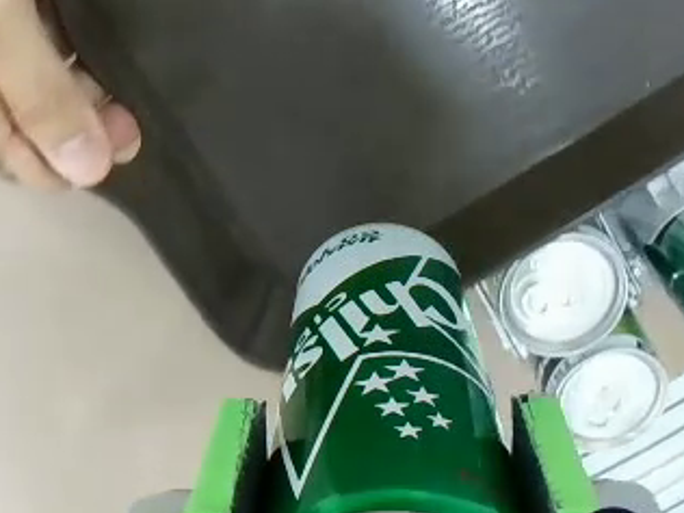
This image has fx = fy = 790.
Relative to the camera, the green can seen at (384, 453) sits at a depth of 121 mm.
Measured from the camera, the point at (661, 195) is 385 mm away.
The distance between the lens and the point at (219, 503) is 114 mm.
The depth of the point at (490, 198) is 287 mm.
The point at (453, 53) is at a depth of 268 mm.
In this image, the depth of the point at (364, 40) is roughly 266 mm.
